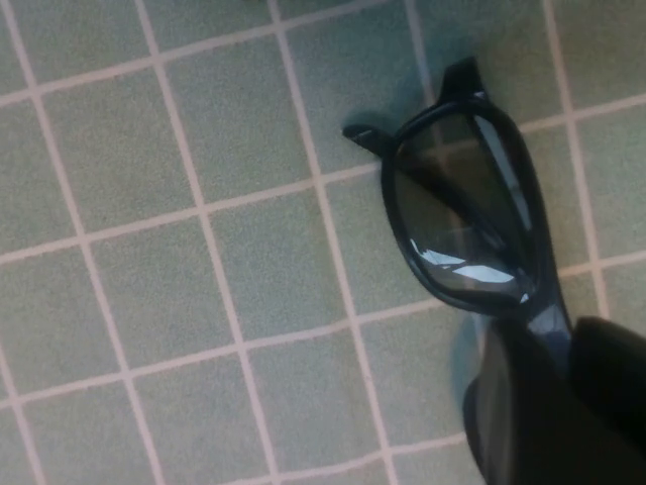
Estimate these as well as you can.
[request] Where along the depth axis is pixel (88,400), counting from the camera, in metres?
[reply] 0.218m
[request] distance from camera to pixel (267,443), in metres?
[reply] 0.219m
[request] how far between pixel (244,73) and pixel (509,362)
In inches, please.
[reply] 5.6in
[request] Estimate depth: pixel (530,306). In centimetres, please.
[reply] 20.4cm
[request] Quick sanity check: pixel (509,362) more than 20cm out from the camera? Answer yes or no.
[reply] No
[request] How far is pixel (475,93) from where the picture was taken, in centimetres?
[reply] 19.7cm
